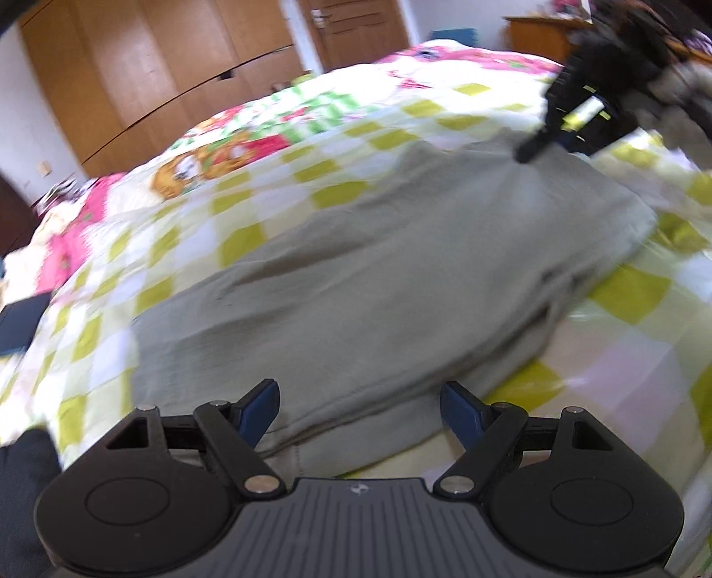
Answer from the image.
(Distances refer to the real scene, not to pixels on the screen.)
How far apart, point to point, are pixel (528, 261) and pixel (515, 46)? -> approx. 170.5 cm
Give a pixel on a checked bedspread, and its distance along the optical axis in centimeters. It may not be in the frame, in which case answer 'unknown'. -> (347, 177), 33.1 cm
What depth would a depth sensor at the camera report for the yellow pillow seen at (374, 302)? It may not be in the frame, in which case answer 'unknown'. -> unknown
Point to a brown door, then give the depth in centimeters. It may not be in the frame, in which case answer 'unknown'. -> (356, 26), 200.7 cm
